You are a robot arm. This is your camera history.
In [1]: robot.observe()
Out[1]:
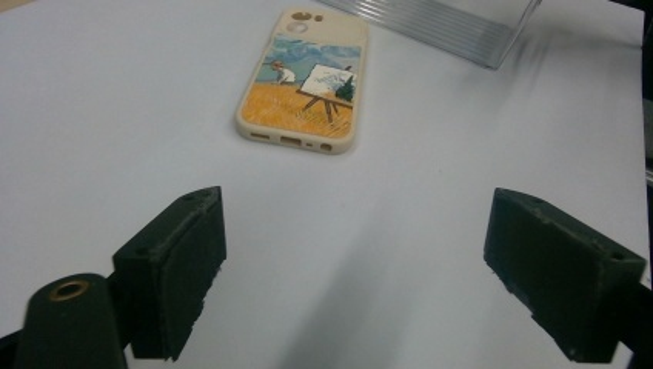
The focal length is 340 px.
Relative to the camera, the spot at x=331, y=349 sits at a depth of 15.4 cm.
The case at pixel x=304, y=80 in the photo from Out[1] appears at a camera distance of 24.4 cm.
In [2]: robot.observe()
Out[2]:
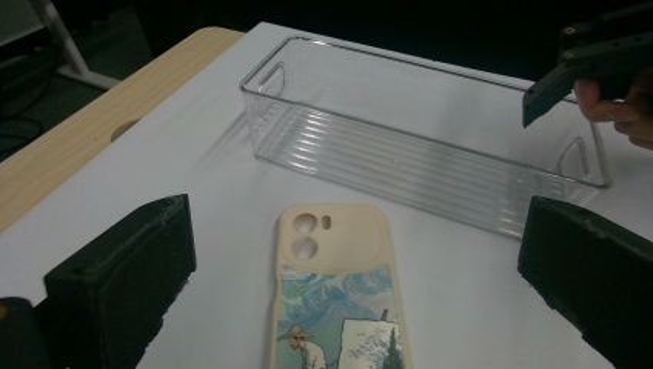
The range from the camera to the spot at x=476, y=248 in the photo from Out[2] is 25.3 cm.
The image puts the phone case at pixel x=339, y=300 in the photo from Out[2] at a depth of 20.9 cm.
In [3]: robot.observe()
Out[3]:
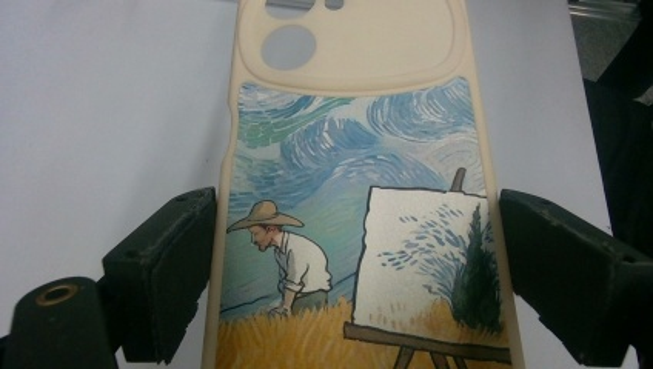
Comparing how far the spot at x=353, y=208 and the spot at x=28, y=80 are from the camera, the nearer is the spot at x=353, y=208.
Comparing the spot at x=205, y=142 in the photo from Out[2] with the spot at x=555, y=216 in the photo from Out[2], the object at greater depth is the spot at x=205, y=142 in the photo from Out[2].
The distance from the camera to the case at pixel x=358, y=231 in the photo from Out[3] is 8.1 cm.
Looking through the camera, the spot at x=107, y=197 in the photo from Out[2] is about 26.6 cm away.
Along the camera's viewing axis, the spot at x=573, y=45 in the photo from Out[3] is 26.9 cm out.
